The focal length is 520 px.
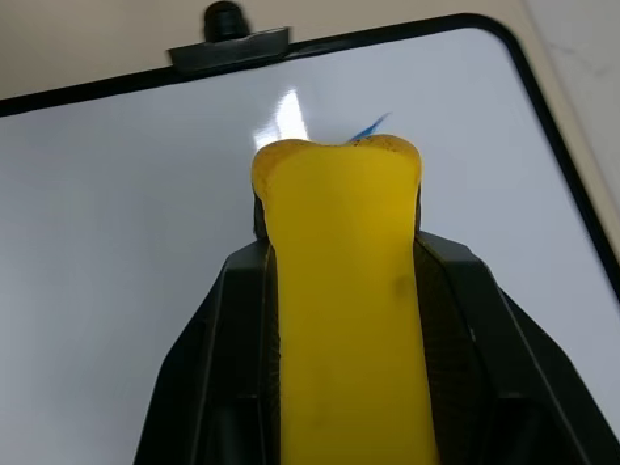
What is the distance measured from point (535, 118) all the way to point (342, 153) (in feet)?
0.25

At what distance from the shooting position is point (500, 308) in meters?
0.07

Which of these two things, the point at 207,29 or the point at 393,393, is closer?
the point at 393,393

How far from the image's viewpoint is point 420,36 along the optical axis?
0.15m

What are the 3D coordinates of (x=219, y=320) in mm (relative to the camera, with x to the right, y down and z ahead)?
(-12, 12, 71)

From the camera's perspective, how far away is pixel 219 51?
5.21 inches

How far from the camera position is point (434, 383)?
3.22 inches

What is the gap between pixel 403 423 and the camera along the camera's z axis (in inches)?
3.29

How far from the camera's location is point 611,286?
5.20 inches

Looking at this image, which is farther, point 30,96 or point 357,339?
point 30,96

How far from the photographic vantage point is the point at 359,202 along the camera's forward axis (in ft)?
0.31

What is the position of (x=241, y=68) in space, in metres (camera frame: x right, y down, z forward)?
(-0.018, -0.043, 0.133)

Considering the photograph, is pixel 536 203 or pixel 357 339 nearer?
pixel 357 339

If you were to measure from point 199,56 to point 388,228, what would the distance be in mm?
73

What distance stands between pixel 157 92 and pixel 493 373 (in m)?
0.10

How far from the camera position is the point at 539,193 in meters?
0.14
